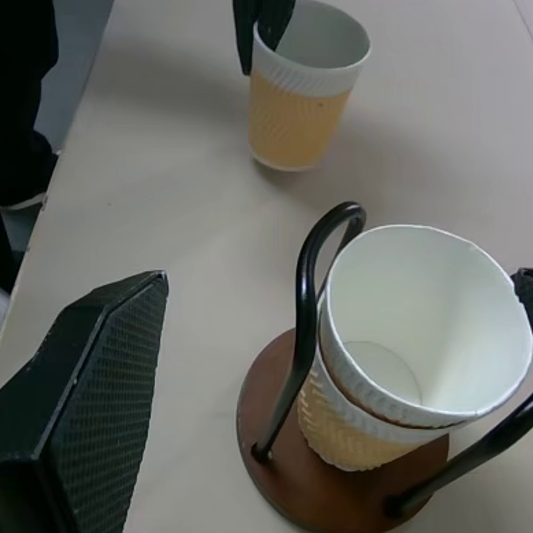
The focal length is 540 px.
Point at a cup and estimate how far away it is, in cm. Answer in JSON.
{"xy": [302, 81], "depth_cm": 29.0}
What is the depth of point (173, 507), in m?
0.237
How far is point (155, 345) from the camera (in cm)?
9.6
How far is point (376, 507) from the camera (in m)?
0.244
